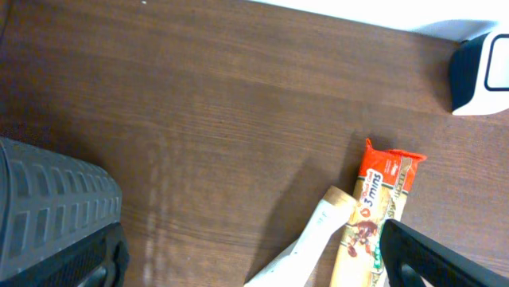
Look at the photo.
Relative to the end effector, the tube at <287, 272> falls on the right.
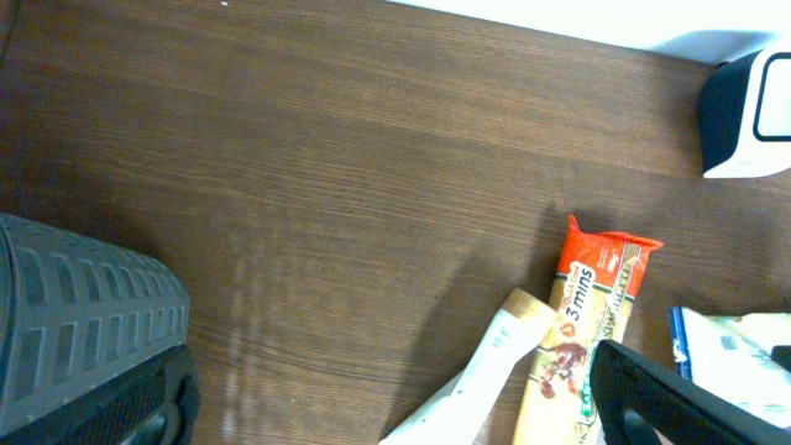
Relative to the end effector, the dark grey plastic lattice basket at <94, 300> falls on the left.
